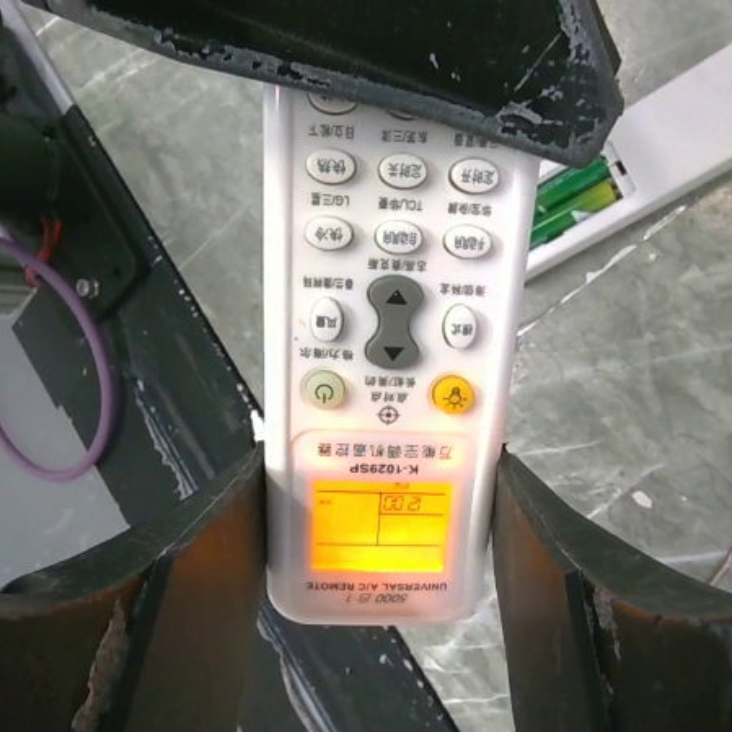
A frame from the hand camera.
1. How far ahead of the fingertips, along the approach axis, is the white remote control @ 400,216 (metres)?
The remaining forward travel before the fingers are even with the white remote control @ 400,216 is 0.017 meters.
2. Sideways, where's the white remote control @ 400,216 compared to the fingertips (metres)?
The left/right displacement of the white remote control @ 400,216 relative to the tool tip is 0.005 meters to the right.
